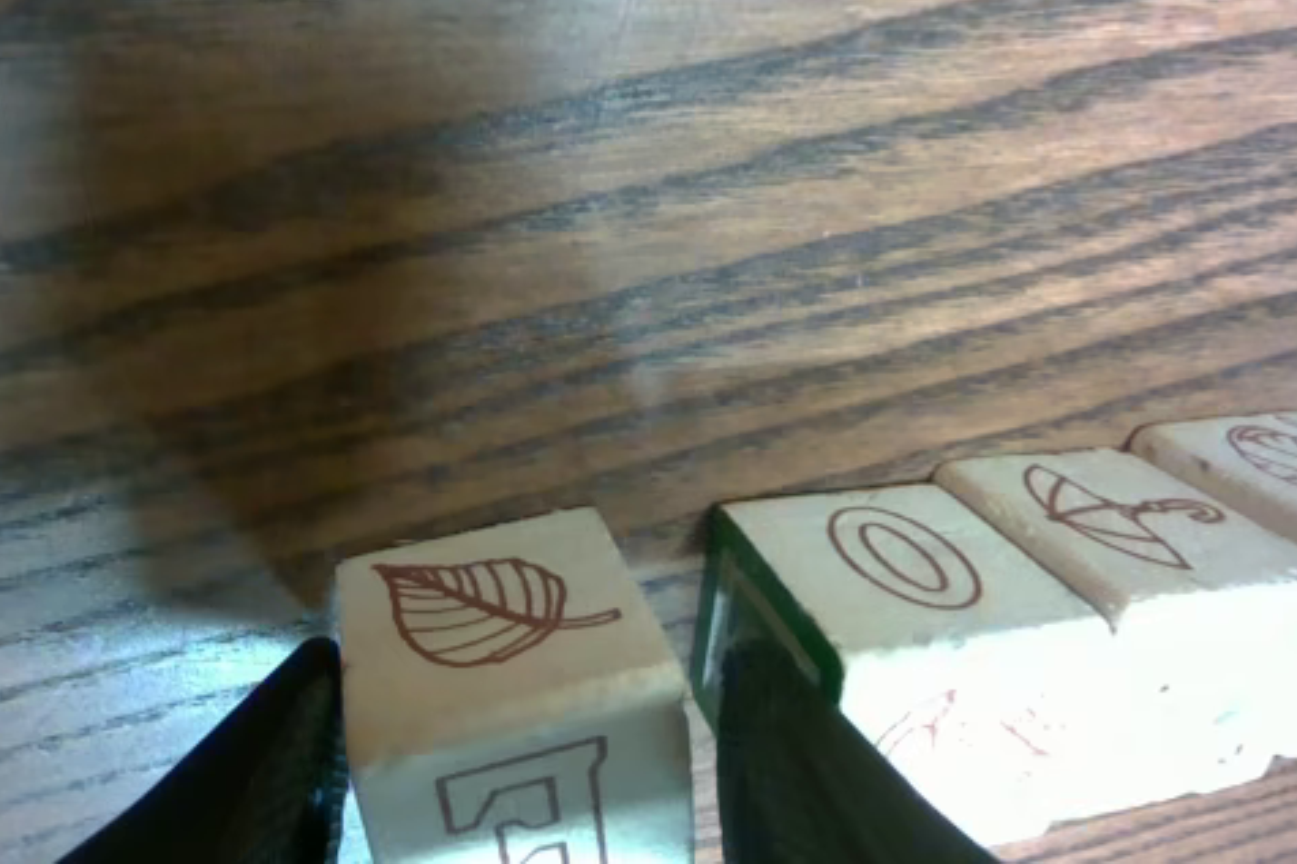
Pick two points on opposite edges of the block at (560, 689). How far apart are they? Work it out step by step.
Physical span ~ 3.0 cm
Endpoints: (344, 702), (681, 683)
Span in the image = sqrt((681 - 344)**2 + (702 - 683)**2) = 338 px
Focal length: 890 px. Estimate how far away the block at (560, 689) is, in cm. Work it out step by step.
Distance from the camera = focal length * physical span / span in the image = 890 * 3.0 / 338 = 7.9 cm
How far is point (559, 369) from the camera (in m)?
0.097
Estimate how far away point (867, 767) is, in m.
0.067
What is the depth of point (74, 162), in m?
0.078
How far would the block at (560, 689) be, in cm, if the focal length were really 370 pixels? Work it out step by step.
Distance from the camera = focal length * physical span / span in the image = 370 * 3.0 / 338 = 3.3 cm
